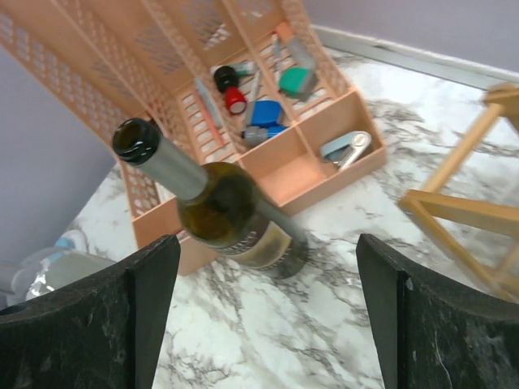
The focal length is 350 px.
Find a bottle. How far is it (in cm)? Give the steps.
Position in the image: (230, 218)
Opposite edges: (182, 223), (240, 168)
Span in the image = sqrt((240 - 182)^2 + (223 - 168)^2) = 80 px
Real span: about 6.4 cm
Depth = focal length * real span / span in the image = 350 * 6.4 / 80 = 28.0 cm
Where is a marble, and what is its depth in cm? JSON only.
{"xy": [261, 332], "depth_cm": 43.1}
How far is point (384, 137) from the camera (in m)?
0.476
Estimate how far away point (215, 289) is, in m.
0.473
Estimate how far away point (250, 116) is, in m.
0.533
